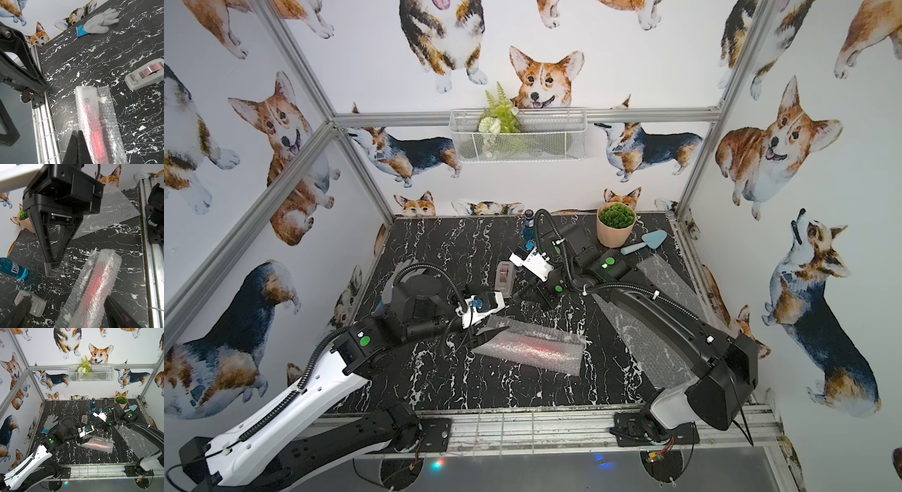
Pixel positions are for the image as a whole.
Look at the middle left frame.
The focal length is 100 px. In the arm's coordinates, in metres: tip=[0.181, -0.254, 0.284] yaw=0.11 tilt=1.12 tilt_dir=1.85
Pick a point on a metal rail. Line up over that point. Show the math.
Metal rail: at (156, 267)
Going straight down, the gripper lands at: (94, 313)
Offset right in the image ≈ 0.213 m
Offset up in the image ≈ 0.119 m
Image right, in the arm's axes = (cos(yaw), sin(yaw)) = (cos(0.11), sin(0.11)) = (0.994, 0.110)
Image up, in the arm's axes = (-sin(yaw), cos(yaw)) = (-0.110, 0.994)
Move = offset right × image right + offset up × image up = 0.213 × (0.994, 0.110) + 0.119 × (-0.110, 0.994) = (0.199, 0.142) m
Target = tip + move = (0.181, -0.254) + (0.199, 0.142) = (0.380, -0.112) m
Length of the move = √(0.199² + 0.142²) = 0.244 m
Lined up already (within 0.02 m)? 0.244 ≥ 0.02, so no
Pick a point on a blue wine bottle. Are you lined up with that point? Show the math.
Blue wine bottle: at (5, 265)
Going straight down, the gripper lands at: (94, 313)
Offset right in the image ≈ -0.315 m
Offset up in the image ≈ 0.148 m
Image right, in the arm's axes = (cos(yaw), sin(yaw)) = (cos(0.11), sin(0.11)) = (0.994, 0.110)
Image up, in the arm's axes = (-sin(yaw), cos(yaw)) = (-0.110, 0.994)
Move = offset right × image right + offset up × image up = -0.315 × (0.994, 0.110) + 0.148 × (-0.110, 0.994) = (-0.329, 0.112) m
Target = tip + move = (0.181, -0.254) + (-0.329, 0.112) = (-0.148, -0.142) m
Length of the move = √((-0.329)² + 0.112²) = 0.348 m
Lined up (within 0.02 m)? 0.348 ≥ 0.02, so no
